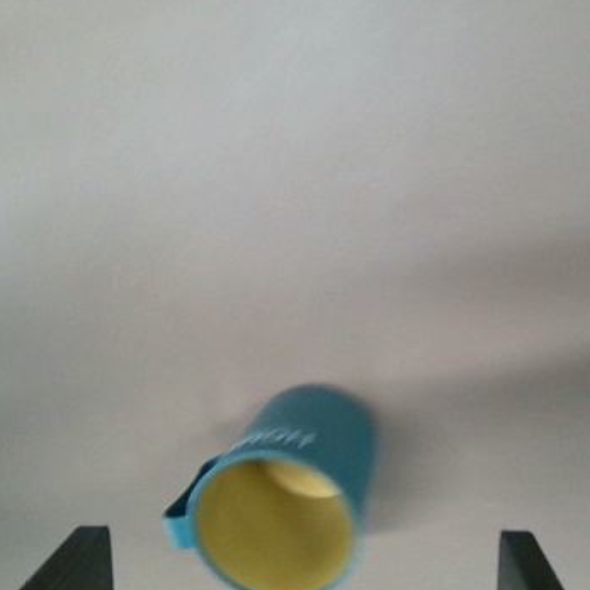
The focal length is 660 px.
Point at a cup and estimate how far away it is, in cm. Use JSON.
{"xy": [240, 502], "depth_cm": 33.7}
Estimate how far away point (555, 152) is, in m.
0.339
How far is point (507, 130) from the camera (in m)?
0.341
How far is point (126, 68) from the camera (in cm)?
36.5
